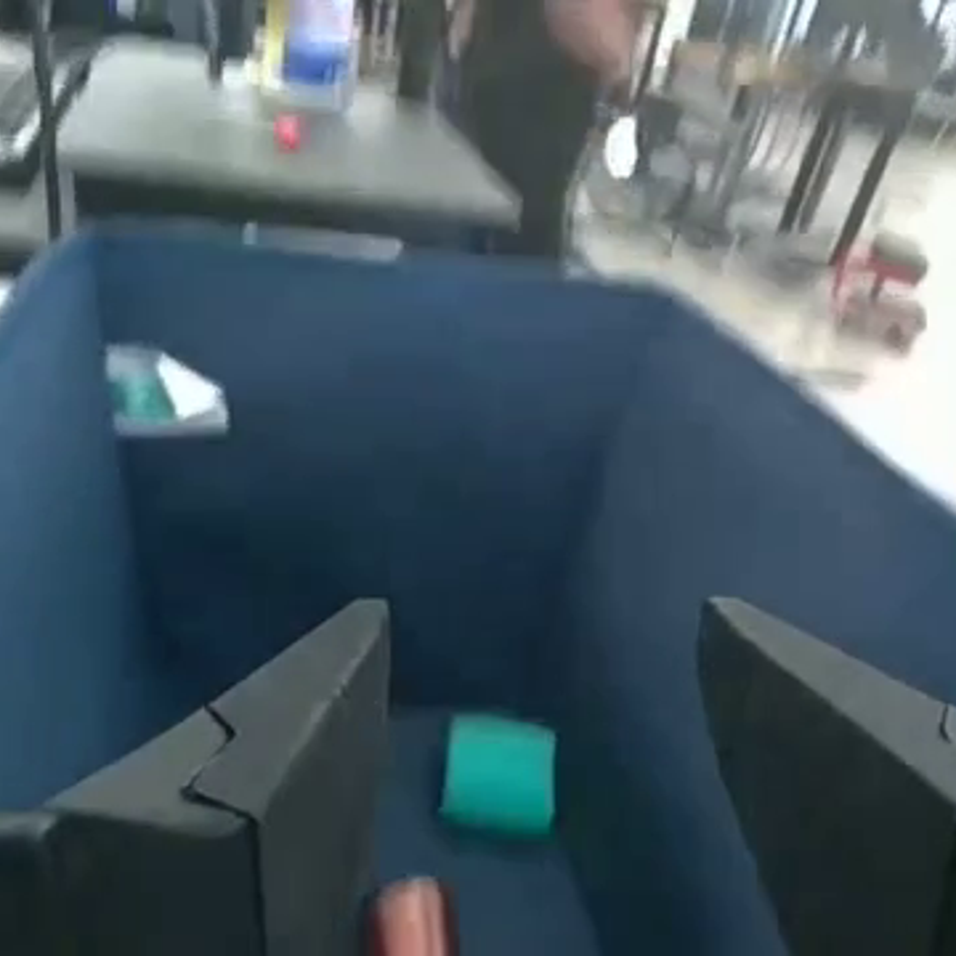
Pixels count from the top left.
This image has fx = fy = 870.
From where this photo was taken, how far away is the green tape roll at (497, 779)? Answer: 16.1 in.
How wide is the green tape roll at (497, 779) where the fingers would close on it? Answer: 2.0 in.
